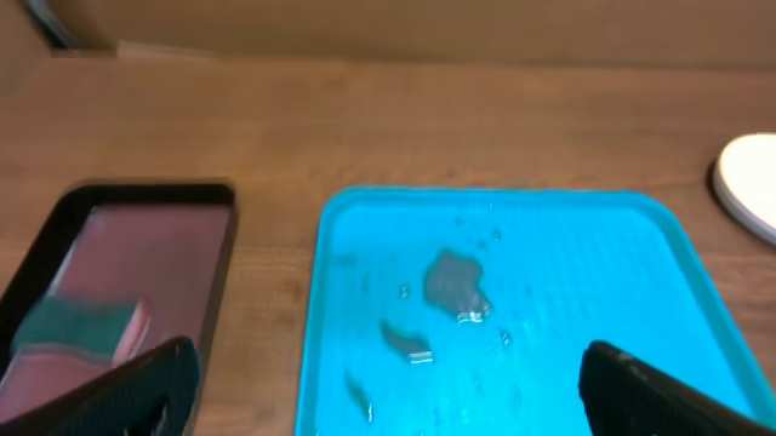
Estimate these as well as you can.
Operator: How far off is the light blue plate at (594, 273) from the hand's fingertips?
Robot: Around 0.396 meters.
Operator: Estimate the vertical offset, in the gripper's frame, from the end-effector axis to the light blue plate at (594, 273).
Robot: Down 0.166 meters.
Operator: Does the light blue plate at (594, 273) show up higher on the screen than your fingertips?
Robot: Yes.
